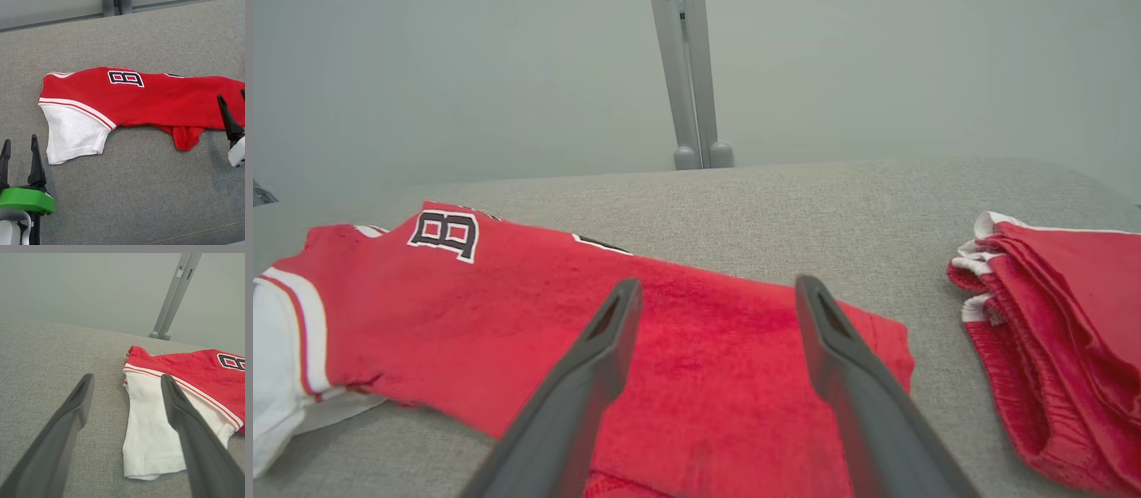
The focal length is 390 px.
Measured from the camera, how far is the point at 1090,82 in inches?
18.79

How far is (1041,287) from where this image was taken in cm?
18.0

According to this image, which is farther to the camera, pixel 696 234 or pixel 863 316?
pixel 696 234

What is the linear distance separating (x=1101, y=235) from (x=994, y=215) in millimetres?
59

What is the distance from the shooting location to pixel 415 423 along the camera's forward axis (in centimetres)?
20.5

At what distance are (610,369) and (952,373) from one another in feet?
0.630

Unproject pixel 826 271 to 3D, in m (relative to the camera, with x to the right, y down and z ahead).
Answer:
(0.087, 0.015, 0.254)

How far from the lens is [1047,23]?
447mm

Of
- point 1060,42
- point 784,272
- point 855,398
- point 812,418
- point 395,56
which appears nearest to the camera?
point 855,398

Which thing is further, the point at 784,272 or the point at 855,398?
the point at 784,272

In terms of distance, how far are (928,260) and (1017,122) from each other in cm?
45.1

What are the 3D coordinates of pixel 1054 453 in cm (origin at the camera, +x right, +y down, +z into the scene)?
(13.8, 7.9, 13.7)

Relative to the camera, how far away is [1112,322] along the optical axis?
0.493 feet

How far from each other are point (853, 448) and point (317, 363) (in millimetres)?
255

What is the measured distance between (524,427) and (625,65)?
585mm

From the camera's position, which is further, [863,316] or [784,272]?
[784,272]

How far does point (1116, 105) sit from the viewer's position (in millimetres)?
492

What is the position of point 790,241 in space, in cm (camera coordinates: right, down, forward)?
(6.9, -0.5, 27.9)

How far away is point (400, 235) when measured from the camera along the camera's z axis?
0.234 meters

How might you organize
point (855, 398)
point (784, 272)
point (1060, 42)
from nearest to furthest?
point (855, 398), point (784, 272), point (1060, 42)

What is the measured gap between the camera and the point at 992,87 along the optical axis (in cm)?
50.5

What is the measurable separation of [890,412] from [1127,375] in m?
0.153

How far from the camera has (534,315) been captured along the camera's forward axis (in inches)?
7.96
